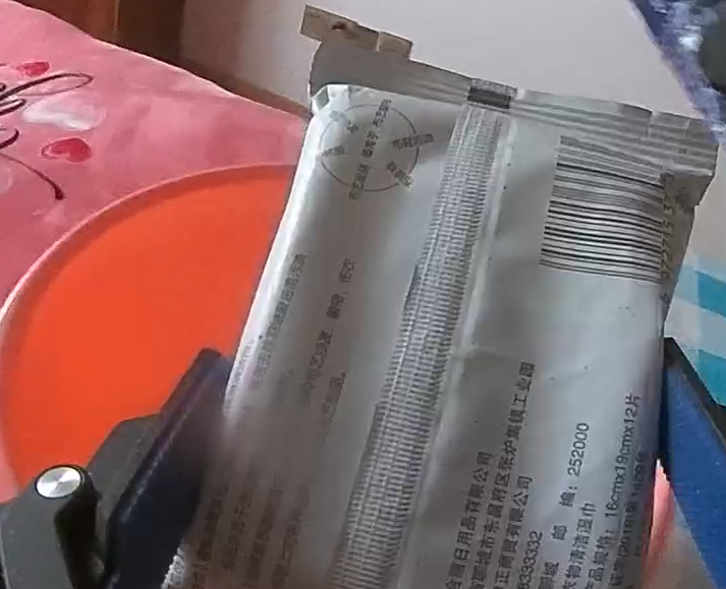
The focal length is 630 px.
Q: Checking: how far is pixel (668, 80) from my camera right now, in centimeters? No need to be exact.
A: About 128 cm.
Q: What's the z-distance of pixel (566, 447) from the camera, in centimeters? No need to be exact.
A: 10 cm or so.
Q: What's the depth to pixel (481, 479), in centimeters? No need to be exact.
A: Its depth is about 10 cm.
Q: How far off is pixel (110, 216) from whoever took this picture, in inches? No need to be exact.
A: 8 in from the camera.
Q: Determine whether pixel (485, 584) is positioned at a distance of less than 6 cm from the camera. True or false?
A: false
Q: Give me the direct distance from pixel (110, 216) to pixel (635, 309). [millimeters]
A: 179 mm
